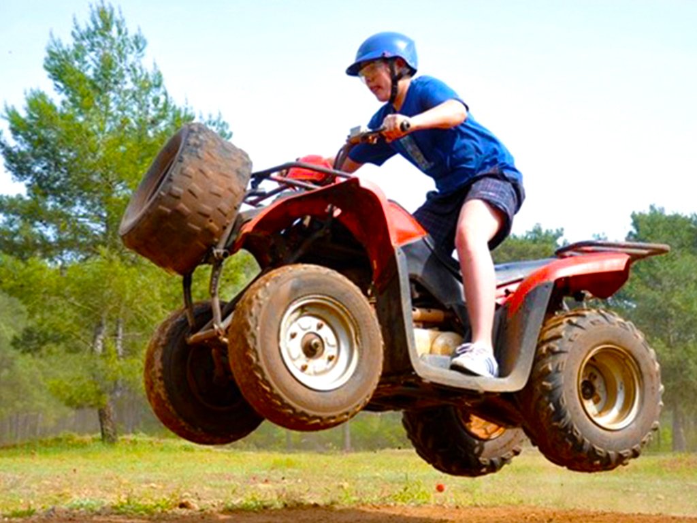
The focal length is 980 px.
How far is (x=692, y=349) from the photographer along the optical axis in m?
40.7

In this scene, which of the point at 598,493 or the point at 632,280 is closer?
the point at 598,493

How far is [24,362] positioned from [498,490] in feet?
141

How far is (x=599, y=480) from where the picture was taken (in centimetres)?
1909

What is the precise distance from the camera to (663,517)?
8891 millimetres

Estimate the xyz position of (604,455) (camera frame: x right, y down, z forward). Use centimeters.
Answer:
(159, 121, 610)

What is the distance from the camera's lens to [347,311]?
513cm

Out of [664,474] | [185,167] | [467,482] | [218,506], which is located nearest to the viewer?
[185,167]

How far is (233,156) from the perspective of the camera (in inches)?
213

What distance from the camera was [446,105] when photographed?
19.3 ft

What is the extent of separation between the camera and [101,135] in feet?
89.4

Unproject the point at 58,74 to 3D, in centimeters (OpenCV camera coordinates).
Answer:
(-851, -549, 2886)

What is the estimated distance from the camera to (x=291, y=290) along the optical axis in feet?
16.3

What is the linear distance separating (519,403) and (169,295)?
71.2ft

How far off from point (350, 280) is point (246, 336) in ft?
3.55

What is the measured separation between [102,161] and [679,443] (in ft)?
113

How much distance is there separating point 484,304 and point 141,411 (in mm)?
56938

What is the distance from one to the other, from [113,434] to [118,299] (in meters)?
4.78

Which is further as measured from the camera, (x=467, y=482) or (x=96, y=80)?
(x=96, y=80)

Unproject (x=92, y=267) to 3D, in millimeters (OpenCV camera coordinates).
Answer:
(-6872, 156, 26406)

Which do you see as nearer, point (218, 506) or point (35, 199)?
point (218, 506)

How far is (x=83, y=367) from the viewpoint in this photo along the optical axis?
91.4 ft

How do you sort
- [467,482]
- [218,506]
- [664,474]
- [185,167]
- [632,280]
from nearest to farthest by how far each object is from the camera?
1. [185,167]
2. [218,506]
3. [467,482]
4. [664,474]
5. [632,280]
